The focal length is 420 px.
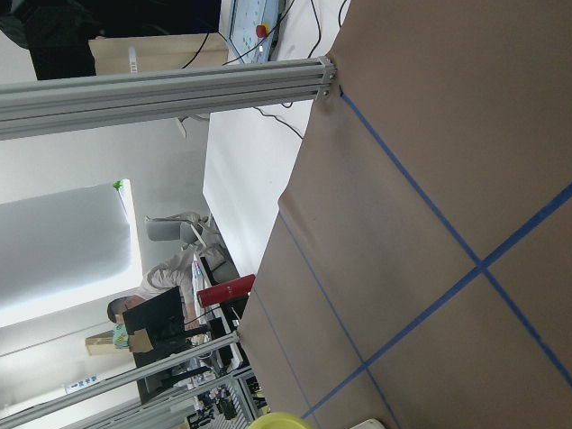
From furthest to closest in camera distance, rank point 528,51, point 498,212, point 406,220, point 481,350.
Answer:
1. point 406,220
2. point 481,350
3. point 498,212
4. point 528,51

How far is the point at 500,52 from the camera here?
430 millimetres

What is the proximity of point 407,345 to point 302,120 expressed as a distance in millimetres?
576

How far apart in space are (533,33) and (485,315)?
332 millimetres

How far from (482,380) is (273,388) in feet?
3.139

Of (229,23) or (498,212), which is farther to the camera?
(229,23)

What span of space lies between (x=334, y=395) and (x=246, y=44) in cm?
92.5

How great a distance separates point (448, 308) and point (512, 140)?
0.256 m

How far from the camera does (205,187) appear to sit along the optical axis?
1904 mm

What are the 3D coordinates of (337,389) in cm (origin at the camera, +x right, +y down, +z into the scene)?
(11.9, 40.5, 96.4)

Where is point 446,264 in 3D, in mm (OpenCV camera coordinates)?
(219, 68, 568)

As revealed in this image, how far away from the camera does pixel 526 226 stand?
45.1 cm

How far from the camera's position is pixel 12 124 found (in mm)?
490

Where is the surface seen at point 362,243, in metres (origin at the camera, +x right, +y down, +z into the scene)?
(0.135, 0.051, 0.732)

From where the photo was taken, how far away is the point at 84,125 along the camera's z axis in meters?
0.535

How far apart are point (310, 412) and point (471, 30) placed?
1.035 m

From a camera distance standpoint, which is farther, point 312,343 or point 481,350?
point 312,343

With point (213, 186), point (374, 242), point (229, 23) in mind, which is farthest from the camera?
point (213, 186)

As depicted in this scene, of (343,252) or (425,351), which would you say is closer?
(425,351)

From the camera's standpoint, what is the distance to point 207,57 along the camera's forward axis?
4.255 ft

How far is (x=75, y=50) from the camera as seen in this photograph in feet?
3.648

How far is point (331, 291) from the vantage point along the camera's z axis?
87.8 cm

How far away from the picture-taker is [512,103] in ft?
1.415
